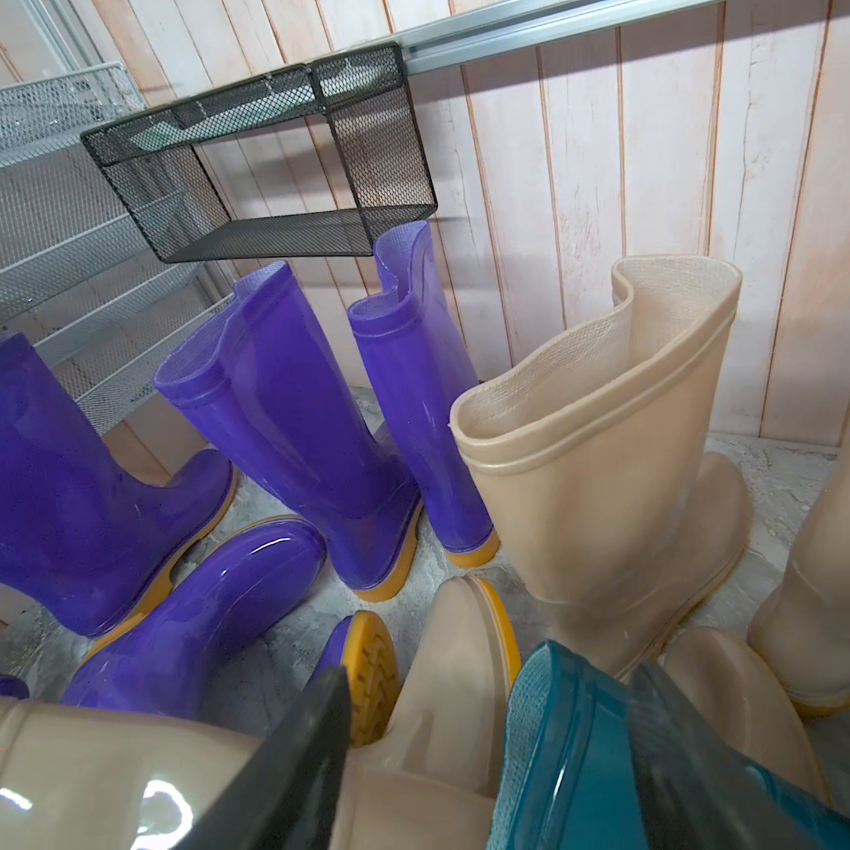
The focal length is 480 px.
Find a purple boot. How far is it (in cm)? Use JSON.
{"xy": [418, 364], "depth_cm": 31.2}
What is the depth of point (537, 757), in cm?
17.0
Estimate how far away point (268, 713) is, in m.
0.412
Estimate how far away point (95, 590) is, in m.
0.483
